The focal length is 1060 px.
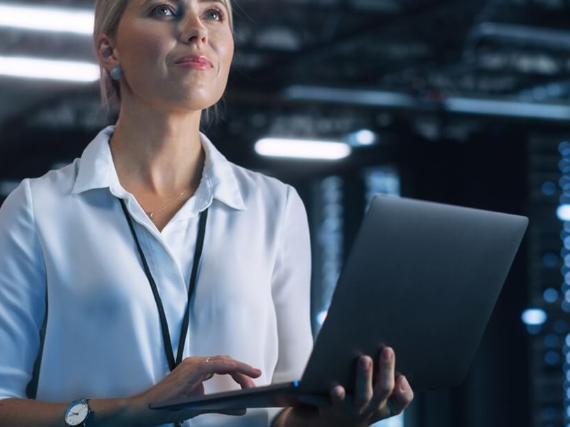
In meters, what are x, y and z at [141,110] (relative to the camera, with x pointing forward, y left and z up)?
(1.36, 0.18, 0.13)

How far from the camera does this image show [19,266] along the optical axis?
4.20 feet

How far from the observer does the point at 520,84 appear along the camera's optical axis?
19.4 meters

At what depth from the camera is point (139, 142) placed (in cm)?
137

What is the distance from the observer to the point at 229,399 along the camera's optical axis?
1097mm

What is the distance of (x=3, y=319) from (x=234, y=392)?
352 millimetres

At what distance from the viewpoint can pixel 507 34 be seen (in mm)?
11508

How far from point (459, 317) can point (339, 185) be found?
649 cm

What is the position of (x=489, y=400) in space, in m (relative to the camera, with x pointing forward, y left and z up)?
(7.13, -1.37, -1.25)

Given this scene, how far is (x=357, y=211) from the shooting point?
7.45 metres

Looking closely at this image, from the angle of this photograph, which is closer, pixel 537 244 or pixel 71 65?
pixel 537 244

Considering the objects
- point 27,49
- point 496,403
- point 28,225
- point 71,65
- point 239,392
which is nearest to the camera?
point 239,392

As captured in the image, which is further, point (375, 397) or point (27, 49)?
point (27, 49)

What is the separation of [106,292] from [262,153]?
441 inches

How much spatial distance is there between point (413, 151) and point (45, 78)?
3605 mm

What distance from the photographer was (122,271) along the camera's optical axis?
49.8 inches

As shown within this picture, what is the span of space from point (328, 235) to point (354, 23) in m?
8.37

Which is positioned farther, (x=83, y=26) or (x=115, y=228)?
(x=83, y=26)

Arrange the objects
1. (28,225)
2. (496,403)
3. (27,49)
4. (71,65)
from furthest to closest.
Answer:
(27,49), (71,65), (496,403), (28,225)

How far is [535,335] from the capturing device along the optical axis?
7.03 m

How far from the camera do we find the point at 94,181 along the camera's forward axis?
4.30ft

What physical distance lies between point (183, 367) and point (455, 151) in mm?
6554

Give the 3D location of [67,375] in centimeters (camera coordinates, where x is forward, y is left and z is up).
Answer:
(126, 26, -19)
